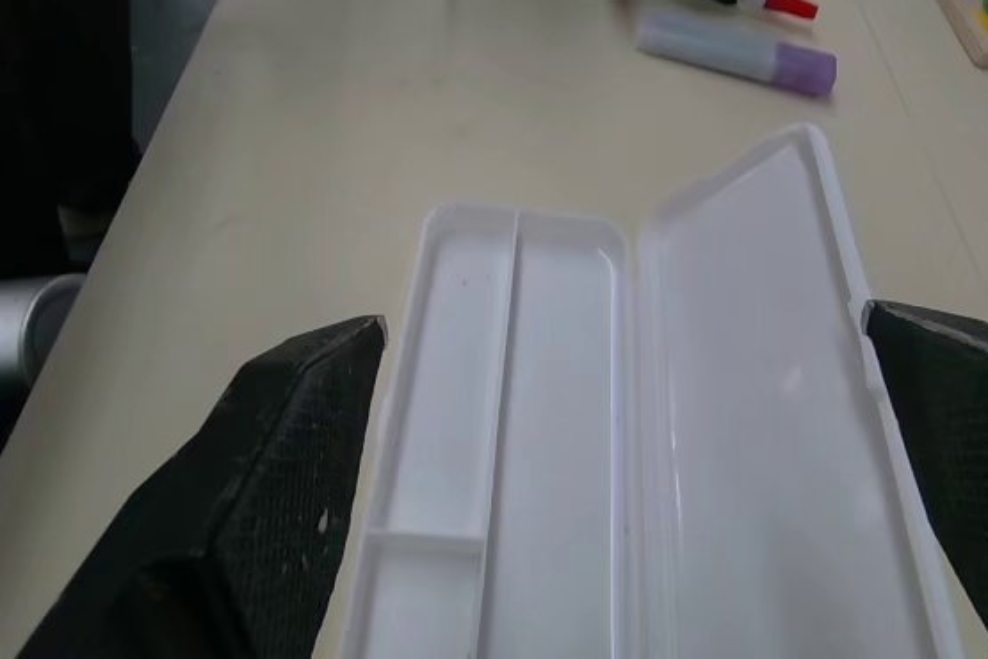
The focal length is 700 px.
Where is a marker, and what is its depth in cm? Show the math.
Location: (673, 36)
Edge pixels: (639, 25), (835, 76)
Size in pixels = √((835 − 639)² + (76 − 25)²) = 203 px
True size ≈ 11.5 cm
Distance = focal length × true size ÷ size in pixels = 700 × 11.5 ÷ 203 = 39.7 cm
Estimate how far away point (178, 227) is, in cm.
29.9
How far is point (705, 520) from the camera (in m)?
0.217
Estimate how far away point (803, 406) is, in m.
0.203
